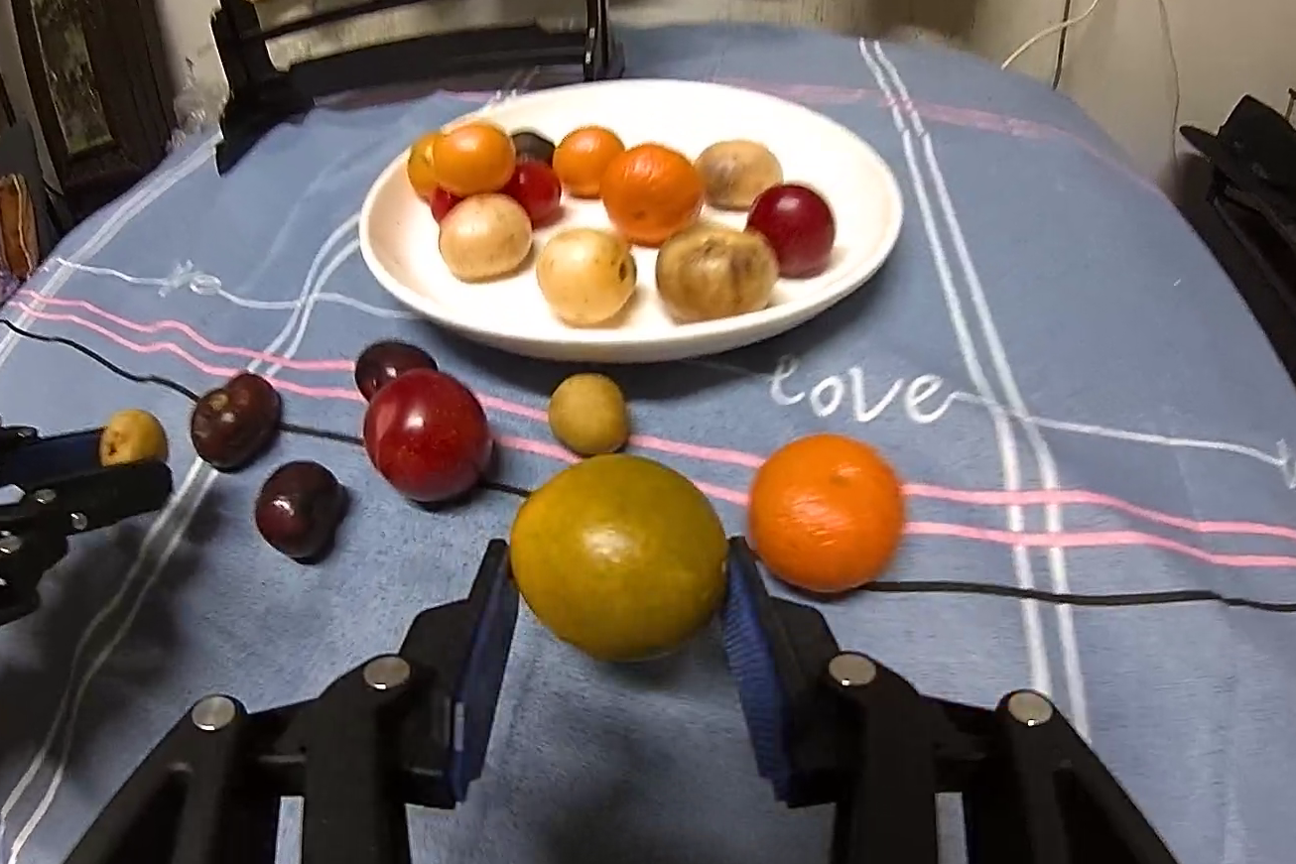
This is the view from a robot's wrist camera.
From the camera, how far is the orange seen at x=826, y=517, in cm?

14.6 cm

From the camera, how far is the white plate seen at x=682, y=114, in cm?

34.5 cm

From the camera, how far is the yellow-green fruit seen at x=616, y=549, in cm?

9.7 cm

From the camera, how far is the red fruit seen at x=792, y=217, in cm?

23.1 cm

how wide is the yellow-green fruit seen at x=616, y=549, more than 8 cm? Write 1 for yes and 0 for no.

0

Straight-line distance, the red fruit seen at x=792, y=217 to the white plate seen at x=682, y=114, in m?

0.157 m

